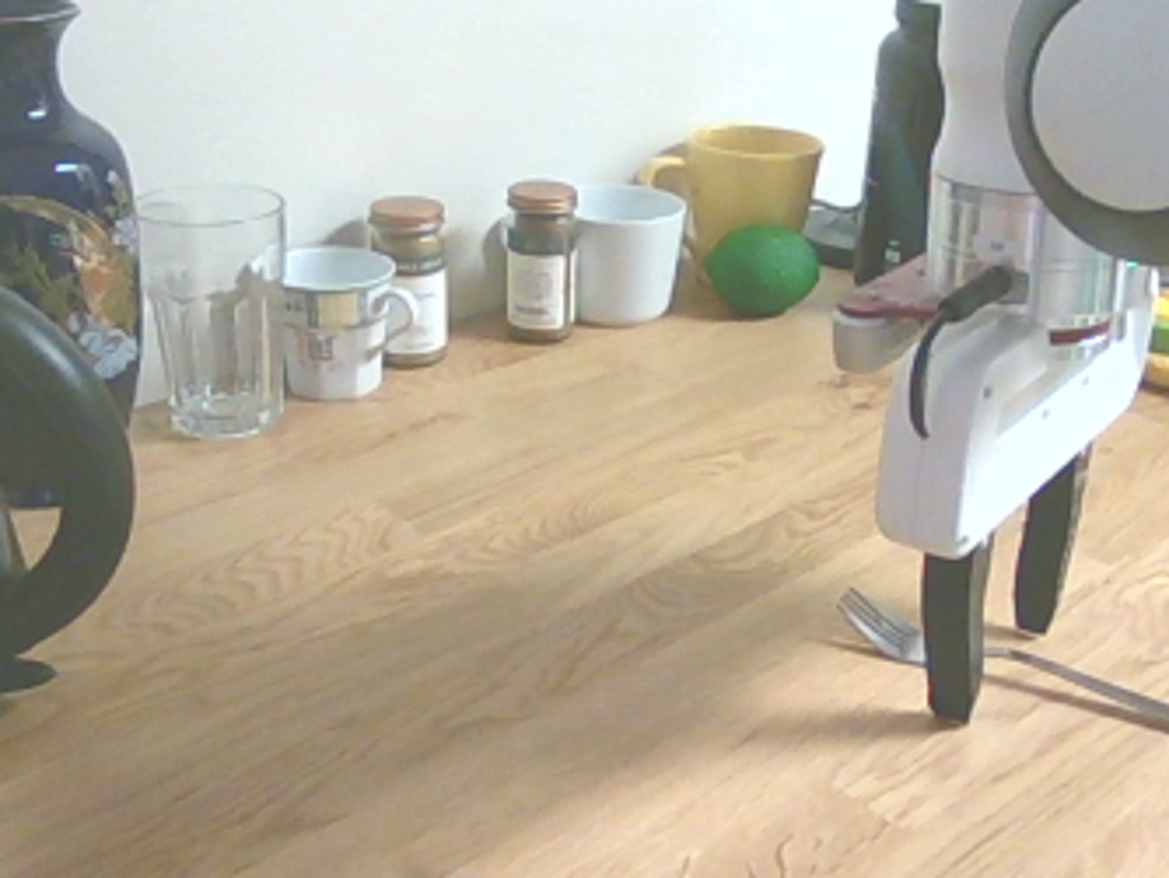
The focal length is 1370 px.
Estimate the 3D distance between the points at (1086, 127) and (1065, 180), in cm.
1.8
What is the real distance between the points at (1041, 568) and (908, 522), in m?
0.161
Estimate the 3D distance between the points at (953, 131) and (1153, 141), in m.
0.153
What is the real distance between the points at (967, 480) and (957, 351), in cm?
4.7
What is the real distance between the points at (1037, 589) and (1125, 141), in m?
0.311
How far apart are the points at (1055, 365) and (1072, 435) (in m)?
0.043
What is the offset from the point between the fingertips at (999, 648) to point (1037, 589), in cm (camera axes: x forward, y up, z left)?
2.4, 2.4, -2.4
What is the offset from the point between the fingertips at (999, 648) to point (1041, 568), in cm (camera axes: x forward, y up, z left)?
1.9, 3.4, -2.5
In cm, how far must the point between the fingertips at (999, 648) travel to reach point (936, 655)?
5.5
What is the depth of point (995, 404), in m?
0.496
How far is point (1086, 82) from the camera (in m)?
0.376
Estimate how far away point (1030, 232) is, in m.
0.500
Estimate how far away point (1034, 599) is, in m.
0.641
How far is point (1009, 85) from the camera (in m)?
0.413
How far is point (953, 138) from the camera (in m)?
0.517
